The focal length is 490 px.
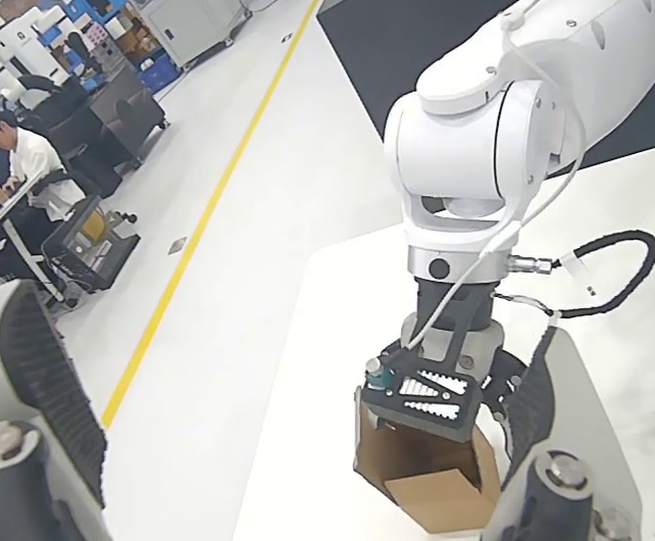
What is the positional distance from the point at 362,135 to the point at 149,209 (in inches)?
69.94

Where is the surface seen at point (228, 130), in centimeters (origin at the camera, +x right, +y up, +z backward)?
(-77.7, 109.6, -384.3)

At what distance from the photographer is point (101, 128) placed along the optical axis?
166.28 inches

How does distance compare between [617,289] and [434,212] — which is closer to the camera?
[434,212]

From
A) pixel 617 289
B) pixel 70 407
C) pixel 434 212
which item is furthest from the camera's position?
pixel 617 289

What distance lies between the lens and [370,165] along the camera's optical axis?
239.2 centimetres

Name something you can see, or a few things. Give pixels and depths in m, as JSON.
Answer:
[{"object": "carton", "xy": [431, 480], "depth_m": 0.414}]

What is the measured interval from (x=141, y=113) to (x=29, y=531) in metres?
5.06

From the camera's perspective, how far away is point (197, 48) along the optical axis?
19.196 feet

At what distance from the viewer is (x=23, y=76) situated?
3973mm

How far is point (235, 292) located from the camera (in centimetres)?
223.1

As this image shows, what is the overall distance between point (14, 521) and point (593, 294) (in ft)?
2.03

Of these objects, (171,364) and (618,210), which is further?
(171,364)

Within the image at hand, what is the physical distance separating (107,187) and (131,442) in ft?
10.12

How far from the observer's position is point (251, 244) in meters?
2.45

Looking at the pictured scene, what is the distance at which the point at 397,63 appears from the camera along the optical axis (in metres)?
1.24

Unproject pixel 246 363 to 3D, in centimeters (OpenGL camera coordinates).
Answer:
(-31.1, -35.9, -184.7)

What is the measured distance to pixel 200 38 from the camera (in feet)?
19.03
